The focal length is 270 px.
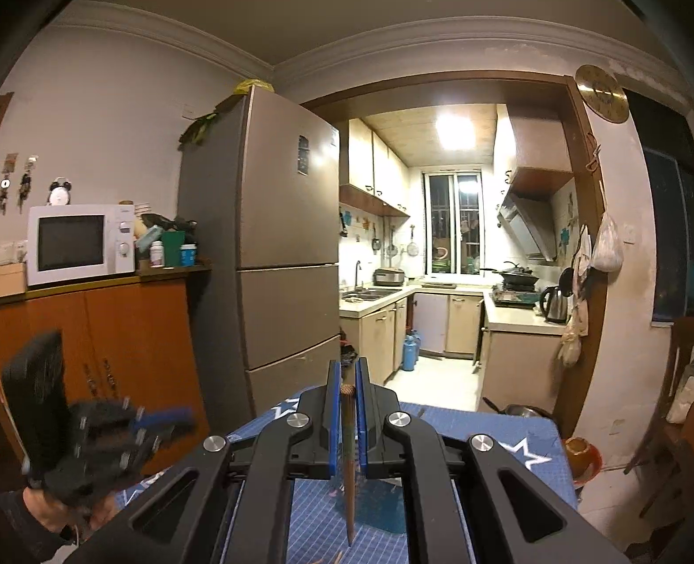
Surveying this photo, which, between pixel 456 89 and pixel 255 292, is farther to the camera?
pixel 456 89

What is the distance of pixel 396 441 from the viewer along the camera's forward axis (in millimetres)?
72

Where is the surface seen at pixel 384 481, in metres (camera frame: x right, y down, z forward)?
(0.048, 0.255, 0.277)

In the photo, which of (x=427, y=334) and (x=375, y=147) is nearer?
(x=375, y=147)

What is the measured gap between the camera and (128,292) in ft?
2.219

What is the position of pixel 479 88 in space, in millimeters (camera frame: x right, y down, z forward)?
(700, -1041, 1049)

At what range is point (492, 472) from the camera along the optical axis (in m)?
0.051

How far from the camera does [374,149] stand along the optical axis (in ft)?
7.313

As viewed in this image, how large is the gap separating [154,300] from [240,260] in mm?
353

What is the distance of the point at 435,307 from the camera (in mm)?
2841

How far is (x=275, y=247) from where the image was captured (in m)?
0.943

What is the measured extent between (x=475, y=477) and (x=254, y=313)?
893mm

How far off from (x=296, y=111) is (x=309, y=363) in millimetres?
1068

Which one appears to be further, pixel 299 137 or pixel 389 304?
pixel 389 304

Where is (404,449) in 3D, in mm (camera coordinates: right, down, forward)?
(17, 49, 68)

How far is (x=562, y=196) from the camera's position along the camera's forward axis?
133.2 centimetres

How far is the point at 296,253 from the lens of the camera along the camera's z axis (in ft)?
3.410

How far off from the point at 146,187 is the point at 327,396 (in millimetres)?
1375

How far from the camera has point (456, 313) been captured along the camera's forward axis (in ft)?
8.943

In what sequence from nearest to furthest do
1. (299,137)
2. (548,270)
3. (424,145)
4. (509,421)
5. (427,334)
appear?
(509,421)
(299,137)
(548,270)
(424,145)
(427,334)

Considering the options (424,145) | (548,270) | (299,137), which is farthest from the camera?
(424,145)

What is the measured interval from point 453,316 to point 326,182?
7.084 feet

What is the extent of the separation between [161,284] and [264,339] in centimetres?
43.1
